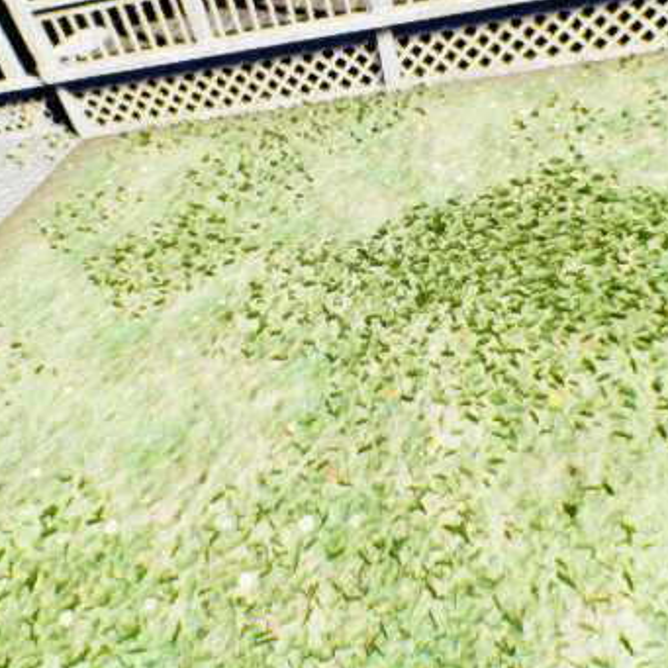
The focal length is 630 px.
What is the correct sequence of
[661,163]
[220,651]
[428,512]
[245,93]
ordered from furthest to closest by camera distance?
[245,93] → [661,163] → [428,512] → [220,651]

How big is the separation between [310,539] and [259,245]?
10.7 ft

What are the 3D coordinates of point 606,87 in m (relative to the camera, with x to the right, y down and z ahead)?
(3.36, -3.05, 7.18)

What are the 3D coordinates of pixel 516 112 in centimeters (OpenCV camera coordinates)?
(223, -272, 723)

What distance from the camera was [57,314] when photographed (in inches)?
251

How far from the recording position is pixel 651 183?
5.64 m

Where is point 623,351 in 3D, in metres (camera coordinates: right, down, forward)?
(2.04, 0.10, 4.39)

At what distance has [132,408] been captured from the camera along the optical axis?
17.0 feet

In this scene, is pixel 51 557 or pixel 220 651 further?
pixel 51 557

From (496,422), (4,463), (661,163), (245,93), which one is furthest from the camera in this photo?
(245,93)

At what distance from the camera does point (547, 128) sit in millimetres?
6698

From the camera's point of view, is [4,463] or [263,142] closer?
[4,463]

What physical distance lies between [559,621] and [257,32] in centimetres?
771

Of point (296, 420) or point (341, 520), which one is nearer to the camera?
point (341, 520)

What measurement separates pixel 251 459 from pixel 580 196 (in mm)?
3764

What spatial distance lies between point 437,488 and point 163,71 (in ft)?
24.5

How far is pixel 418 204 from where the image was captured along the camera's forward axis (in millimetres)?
6287

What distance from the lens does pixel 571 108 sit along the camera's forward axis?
6.89 metres

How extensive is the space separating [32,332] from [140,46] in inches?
219

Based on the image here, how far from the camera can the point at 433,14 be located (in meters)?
7.50

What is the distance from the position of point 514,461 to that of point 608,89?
5369 millimetres

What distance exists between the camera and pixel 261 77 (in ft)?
33.2

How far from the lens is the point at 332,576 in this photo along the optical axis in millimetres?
3820
